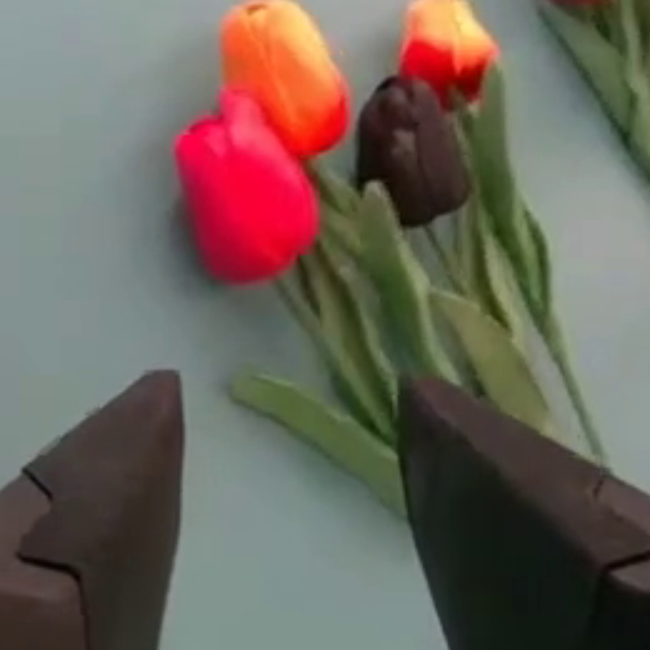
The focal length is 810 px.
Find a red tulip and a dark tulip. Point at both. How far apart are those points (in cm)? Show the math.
Red tulip: pixel (246, 181), depth ≈ 20.0 cm
Dark tulip: pixel (411, 156), depth ≈ 24.3 cm
Difference across the image ≈ 5.2 cm
Depth difference = 24.3 − 20.0 = 4.3 cm
Straight-line distance = √(difference across the image² + depth difference²) = √(5.2² + 4.3²) = 6.7 cm
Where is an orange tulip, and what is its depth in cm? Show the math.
Location: (278, 63)
Edge pixels: (230, 11), (344, 130)
Span in pixels = √((344 − 230)² + (130 − 11)²) = 165 px
True span ≈ 4.5 cm
Depth = focal length × true span / span in pixels = 810 × 4.5 / 165 = 22.1 cm
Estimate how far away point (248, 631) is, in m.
0.202
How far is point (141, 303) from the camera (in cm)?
20.4
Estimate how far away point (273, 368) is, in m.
0.225
